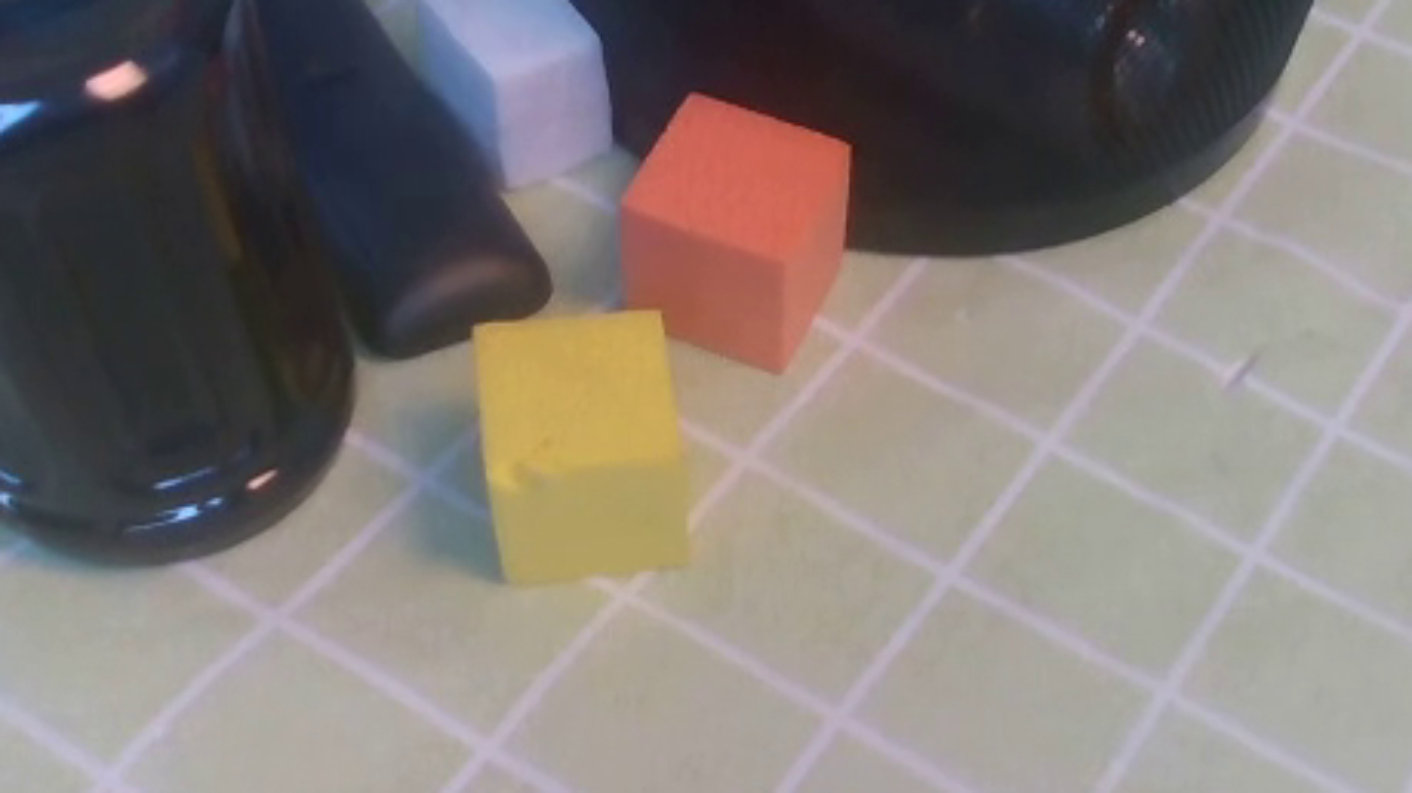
need width of the orange cube near x=733, y=210
5 cm.
More than 2 cm wide: is that true of the yellow cube near x=576, y=407?
Yes.
Of the bottle near x=173, y=339 and the orange cube near x=733, y=210, which has the smaller depth?
The bottle.
